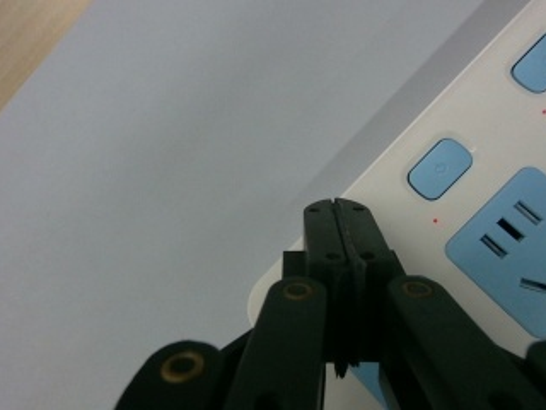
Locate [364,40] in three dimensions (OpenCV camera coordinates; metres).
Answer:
(0.037, -0.067, 0.147)

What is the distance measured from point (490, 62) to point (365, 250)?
0.235ft

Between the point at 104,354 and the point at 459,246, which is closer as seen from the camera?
the point at 459,246

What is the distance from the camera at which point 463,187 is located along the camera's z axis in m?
0.10

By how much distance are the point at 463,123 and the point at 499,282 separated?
0.05 m

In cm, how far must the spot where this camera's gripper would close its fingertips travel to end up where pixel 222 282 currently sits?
6.1

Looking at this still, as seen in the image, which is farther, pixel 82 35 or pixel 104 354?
pixel 82 35

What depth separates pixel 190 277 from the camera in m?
0.16

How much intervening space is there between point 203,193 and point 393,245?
8.6 centimetres

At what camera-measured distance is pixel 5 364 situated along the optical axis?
0.18 meters

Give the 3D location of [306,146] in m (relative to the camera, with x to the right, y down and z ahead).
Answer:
(0.014, -0.024, 0.148)

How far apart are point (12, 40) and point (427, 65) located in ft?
0.81

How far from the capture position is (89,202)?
177 mm

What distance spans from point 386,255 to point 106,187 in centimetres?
14.2

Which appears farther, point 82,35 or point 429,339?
point 82,35

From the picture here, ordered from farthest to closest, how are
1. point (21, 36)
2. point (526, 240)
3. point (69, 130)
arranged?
point (21, 36) > point (69, 130) > point (526, 240)

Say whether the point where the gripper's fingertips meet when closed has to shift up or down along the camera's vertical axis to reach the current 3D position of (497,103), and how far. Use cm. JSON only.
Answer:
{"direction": "up", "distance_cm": 3.7}

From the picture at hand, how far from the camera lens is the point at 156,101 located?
0.570 ft

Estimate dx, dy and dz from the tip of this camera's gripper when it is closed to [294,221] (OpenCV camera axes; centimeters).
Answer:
(-1.1, -0.1, 3.3)

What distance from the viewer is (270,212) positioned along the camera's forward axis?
0.15 meters

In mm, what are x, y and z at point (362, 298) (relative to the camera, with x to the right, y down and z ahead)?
(19, 19, 76)

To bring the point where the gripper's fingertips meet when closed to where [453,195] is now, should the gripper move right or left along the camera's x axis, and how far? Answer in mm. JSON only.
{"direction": "right", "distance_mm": 32}

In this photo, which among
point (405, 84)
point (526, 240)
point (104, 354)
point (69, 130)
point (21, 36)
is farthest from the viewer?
point (21, 36)

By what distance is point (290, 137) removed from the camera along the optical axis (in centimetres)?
15.1

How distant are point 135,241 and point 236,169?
0.181 feet

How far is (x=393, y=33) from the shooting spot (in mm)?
143

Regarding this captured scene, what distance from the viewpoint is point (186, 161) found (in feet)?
0.54
